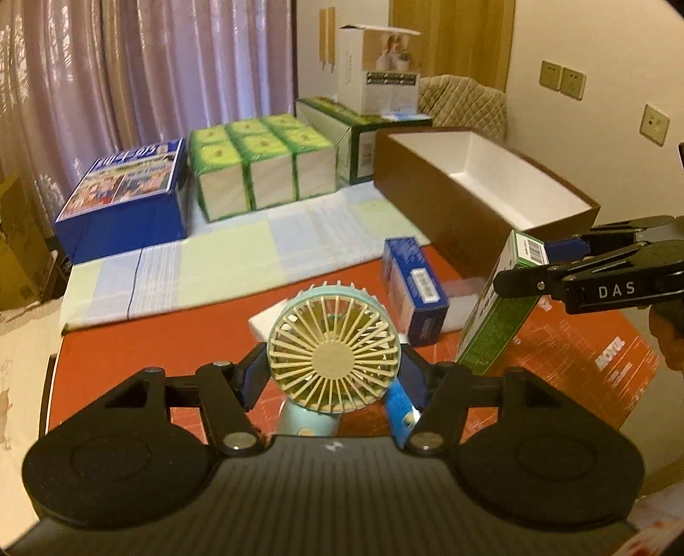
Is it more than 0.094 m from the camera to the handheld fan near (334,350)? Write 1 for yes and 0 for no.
1
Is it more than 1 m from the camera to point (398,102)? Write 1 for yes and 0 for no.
0
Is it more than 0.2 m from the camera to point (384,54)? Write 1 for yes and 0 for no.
1
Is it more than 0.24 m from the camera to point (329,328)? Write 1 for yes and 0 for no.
0
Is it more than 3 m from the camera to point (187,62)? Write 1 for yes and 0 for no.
0
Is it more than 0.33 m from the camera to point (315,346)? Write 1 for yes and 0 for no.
0
